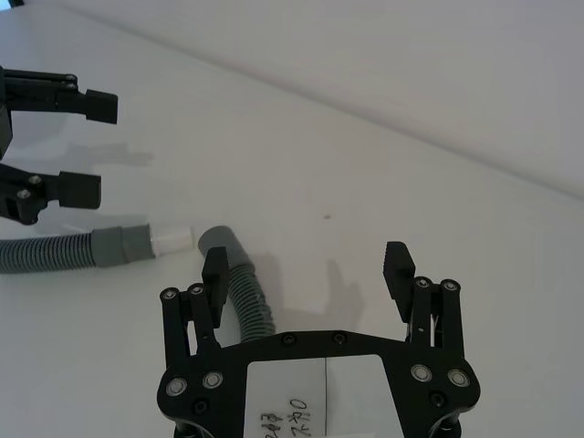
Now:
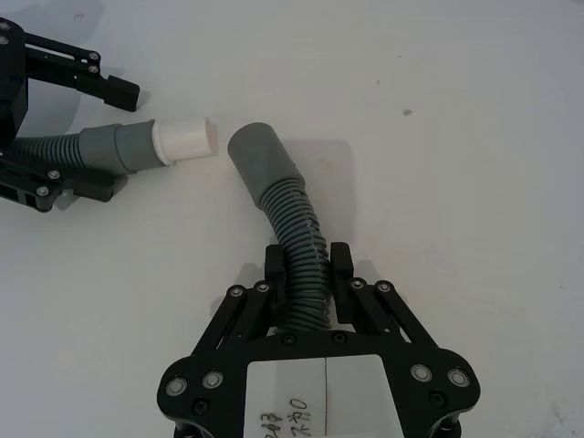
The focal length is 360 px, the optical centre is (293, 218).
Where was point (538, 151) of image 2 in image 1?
hidden
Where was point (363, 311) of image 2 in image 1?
hidden
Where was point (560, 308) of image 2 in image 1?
hidden
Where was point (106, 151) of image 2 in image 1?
[115, 244]
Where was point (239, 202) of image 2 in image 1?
hidden
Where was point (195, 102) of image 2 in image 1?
[175, 212]
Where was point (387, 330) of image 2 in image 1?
hidden
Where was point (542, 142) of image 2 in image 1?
hidden
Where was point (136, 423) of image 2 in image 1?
out of view
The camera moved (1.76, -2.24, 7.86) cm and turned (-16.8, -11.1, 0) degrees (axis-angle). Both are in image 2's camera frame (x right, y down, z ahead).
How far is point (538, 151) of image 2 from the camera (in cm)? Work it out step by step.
In image 1: hidden, so can't triangulate
Estimated depth: about 17.4 cm
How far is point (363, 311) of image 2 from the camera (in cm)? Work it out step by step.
In image 1: hidden, so can't triangulate
Estimated depth: about 14.2 cm
